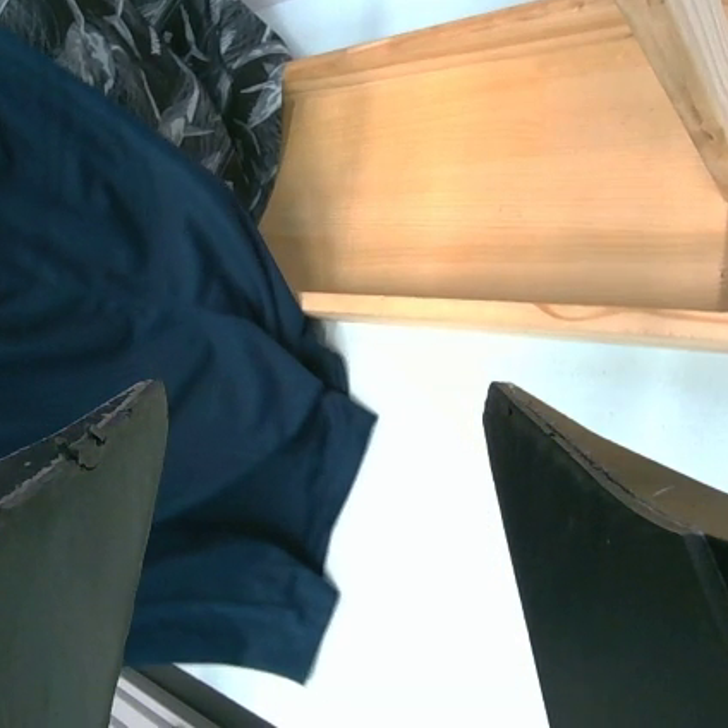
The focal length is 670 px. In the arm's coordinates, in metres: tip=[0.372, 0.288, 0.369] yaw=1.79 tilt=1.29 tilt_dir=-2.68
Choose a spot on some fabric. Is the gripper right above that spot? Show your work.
Fabric: pixel (114, 268)
Spot straight below the gripper: (698, 479)
Offset right in the image ≈ -0.325 m
Offset up in the image ≈ 0.160 m
Image right, in the arm's axes = (cos(yaw), sin(yaw)) = (cos(1.79), sin(1.79)) = (-0.217, 0.976)
Image up, in the arm's axes = (-sin(yaw), cos(yaw)) = (-0.976, -0.217)
Move = offset right * image right + offset up * image up = -0.325 * (-0.217, 0.976) + 0.160 * (-0.976, -0.217) = (-0.086, -0.352) m
New position = tip + move = (0.372, 0.288) + (-0.086, -0.352) = (0.286, -0.064) m
Distance to move = sqrt((-0.086)^2 + (-0.352)^2) = 0.362 m
Lined up (within 0.02 m)? 0.362 >= 0.02, so no
